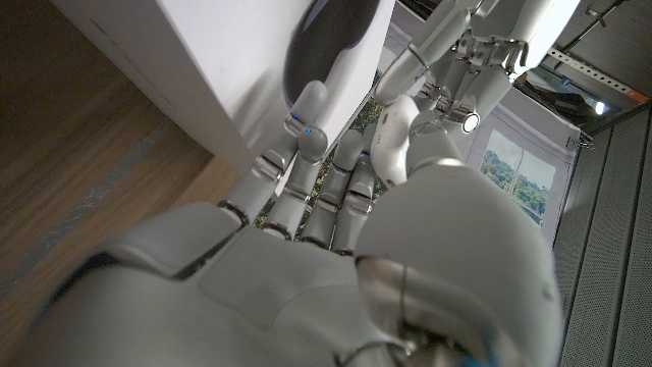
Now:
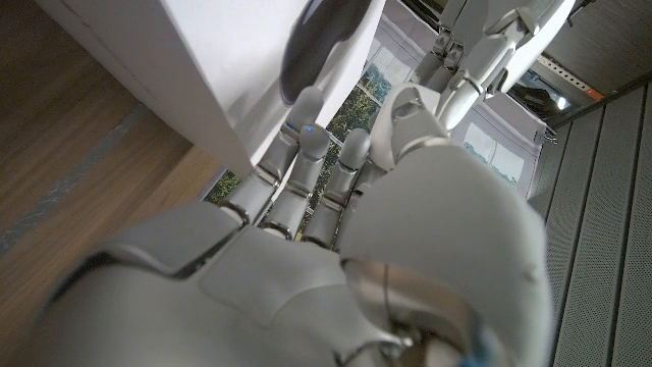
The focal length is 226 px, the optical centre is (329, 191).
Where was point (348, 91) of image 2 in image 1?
[359, 101]
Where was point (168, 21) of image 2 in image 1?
[168, 23]
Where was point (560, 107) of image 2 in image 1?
[598, 112]
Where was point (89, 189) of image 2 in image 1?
[119, 195]
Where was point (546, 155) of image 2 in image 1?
[583, 162]
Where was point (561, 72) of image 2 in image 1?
[596, 75]
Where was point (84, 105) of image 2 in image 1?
[117, 119]
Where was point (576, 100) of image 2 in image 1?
[616, 103]
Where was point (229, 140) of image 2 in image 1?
[237, 142]
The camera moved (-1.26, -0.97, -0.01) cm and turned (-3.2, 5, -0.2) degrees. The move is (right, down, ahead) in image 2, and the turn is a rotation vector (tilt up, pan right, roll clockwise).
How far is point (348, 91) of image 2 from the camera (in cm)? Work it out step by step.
In image 1: (359, 101)
Lens distortion: small, but non-square pixels can throw off triangulation
Estimated depth ≈ 37.1 cm
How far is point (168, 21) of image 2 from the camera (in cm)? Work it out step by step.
In image 1: (168, 23)
Lens distortion: small, but non-square pixels can throw off triangulation
Estimated depth ≈ 7.3 cm
